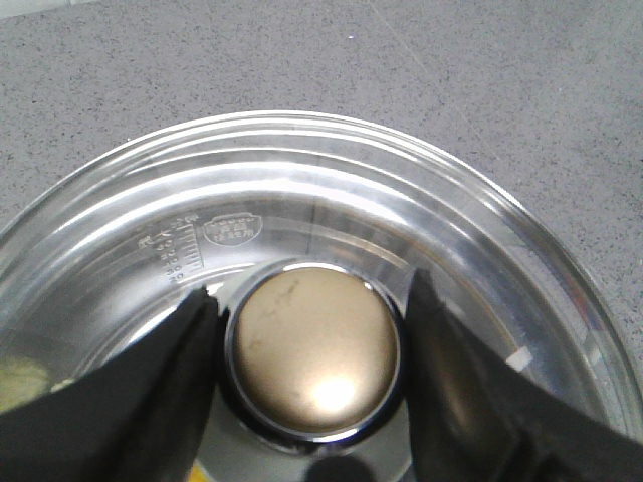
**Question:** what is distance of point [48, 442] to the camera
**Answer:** 2.4 in

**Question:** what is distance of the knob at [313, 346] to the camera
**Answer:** 4.2 in

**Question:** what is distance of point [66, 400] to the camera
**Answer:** 2.8 in

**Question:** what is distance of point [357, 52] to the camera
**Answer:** 19.0 in

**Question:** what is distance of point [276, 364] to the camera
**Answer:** 4.1 in

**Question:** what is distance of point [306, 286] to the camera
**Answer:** 4.5 in

